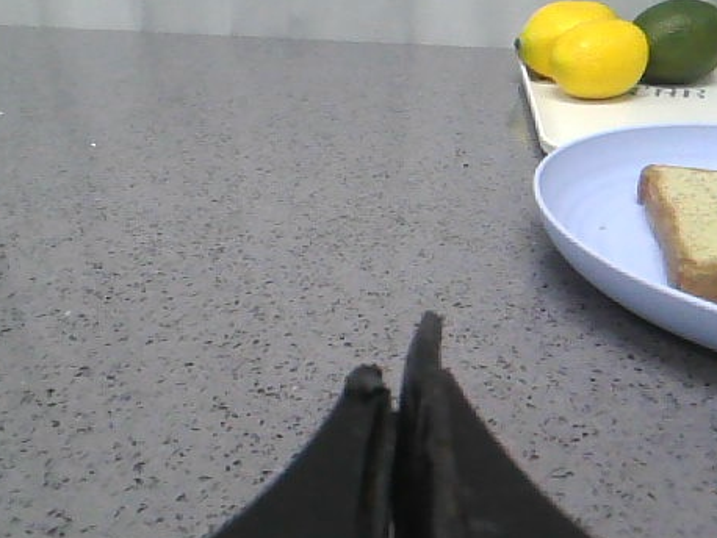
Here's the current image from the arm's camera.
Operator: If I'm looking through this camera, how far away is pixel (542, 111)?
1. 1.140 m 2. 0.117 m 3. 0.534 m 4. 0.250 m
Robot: 3
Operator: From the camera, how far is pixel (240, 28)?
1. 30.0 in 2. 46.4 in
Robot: 1
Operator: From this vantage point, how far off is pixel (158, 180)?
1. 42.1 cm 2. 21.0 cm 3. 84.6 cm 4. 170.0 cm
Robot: 1
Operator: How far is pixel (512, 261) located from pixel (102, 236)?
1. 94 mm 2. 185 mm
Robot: 2
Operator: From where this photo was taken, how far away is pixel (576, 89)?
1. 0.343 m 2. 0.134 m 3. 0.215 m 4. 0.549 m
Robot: 4
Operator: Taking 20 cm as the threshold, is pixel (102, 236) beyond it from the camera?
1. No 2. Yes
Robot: 2
